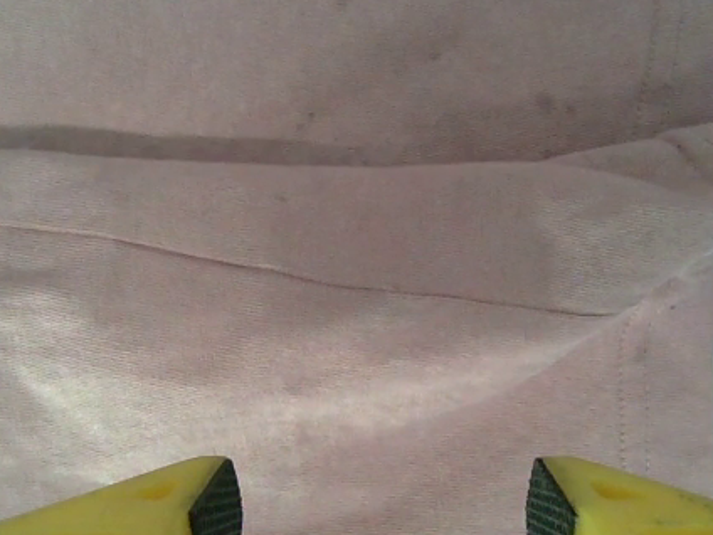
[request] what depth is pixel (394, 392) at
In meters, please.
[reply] 0.169 m
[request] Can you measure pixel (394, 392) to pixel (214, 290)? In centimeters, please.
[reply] 5.2 cm
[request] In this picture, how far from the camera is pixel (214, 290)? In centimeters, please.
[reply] 16.2 cm
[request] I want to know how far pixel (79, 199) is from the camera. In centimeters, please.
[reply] 15.6 cm
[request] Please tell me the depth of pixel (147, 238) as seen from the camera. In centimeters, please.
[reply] 15.9 cm
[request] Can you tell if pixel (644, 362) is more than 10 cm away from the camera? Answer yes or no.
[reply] yes
